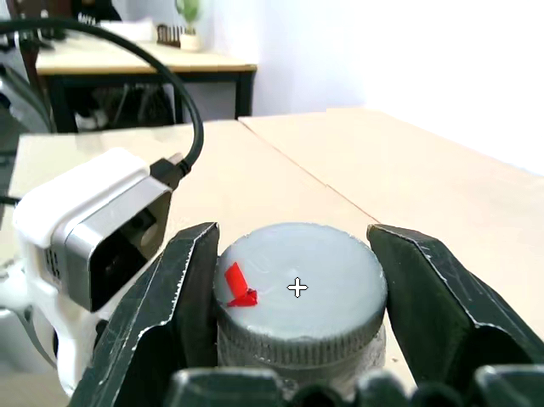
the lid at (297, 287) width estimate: 41 mm
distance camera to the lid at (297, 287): 81 mm
